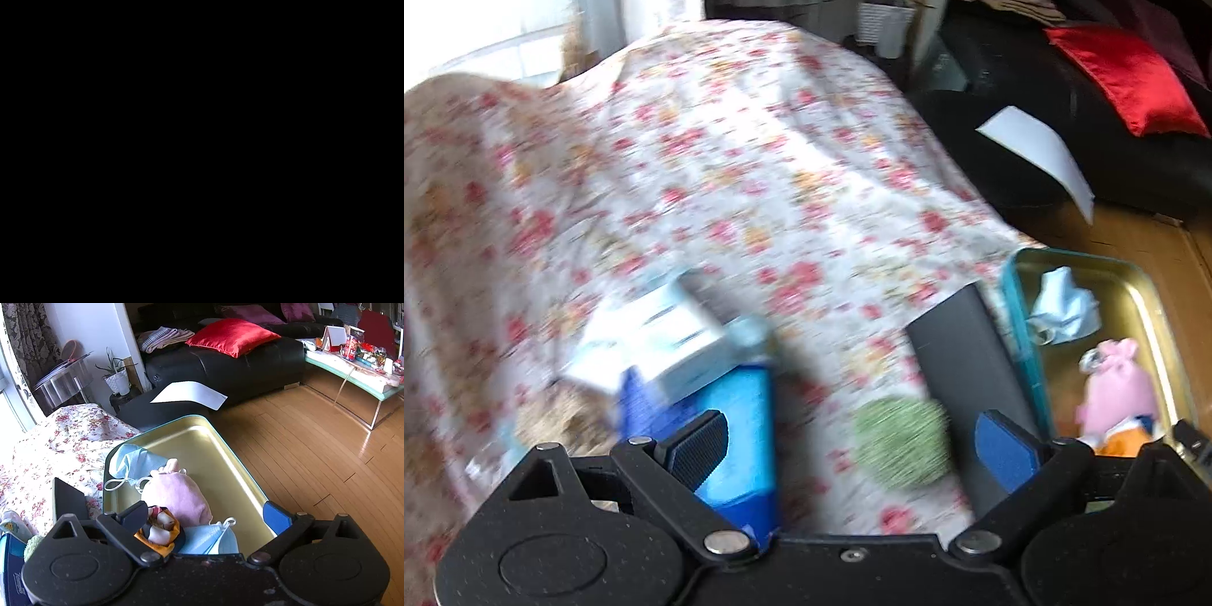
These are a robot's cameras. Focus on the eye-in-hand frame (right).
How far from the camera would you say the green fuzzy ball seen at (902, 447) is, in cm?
The camera's distance to the green fuzzy ball seen at (902, 447) comes out to 23.9 cm.
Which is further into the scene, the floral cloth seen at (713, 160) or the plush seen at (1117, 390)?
Between the floral cloth seen at (713, 160) and the plush seen at (1117, 390), the greater distance from the camera belongs to the floral cloth.
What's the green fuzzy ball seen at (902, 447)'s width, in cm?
A grasp on the green fuzzy ball seen at (902, 447) requires a jaw opening of about 5.7 cm.
